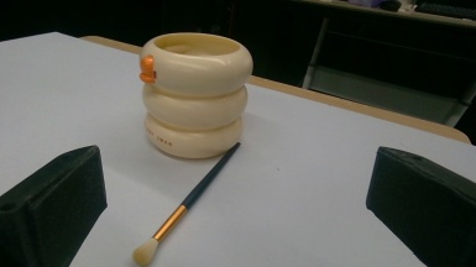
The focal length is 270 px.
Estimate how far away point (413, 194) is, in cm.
7.3
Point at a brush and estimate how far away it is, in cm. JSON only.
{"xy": [191, 202], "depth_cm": 20.9}
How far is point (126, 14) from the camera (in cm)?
144.0
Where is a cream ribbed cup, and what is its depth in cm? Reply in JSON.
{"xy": [195, 93], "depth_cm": 21.7}
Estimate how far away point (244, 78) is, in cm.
23.0
